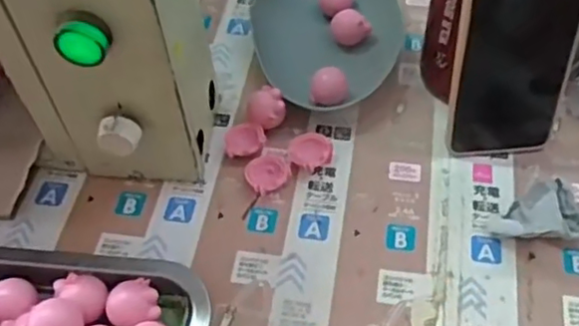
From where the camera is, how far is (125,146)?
0.403 m

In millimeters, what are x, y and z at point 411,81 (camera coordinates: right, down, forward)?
(99, -67, 513)

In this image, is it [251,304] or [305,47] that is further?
[305,47]

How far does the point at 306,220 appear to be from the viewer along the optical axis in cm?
44.3

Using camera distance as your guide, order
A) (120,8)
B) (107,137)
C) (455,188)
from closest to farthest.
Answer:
(120,8) < (107,137) < (455,188)

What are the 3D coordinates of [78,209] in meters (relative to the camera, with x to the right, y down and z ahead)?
(-0.149, 0.033, 0.454)

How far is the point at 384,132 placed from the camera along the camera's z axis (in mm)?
485

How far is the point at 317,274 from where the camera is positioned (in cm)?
41.8

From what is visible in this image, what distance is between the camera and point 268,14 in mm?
523

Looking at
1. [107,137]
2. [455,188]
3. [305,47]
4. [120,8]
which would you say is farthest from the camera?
[305,47]

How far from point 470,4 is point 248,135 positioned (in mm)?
181

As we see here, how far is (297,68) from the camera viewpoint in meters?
0.517

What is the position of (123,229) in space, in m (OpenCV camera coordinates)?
(-0.115, 0.046, 0.444)

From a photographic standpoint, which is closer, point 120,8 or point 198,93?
point 120,8

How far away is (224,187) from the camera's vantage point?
46.0 centimetres

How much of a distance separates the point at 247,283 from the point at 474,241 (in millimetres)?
156

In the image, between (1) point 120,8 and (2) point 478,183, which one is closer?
(1) point 120,8

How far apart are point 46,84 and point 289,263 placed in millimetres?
192

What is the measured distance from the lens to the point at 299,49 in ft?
1.721

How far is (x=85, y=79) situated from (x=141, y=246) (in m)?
0.119

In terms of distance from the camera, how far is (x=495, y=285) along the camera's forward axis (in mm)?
408

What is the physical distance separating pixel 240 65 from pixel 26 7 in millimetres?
210

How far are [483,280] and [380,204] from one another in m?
0.086
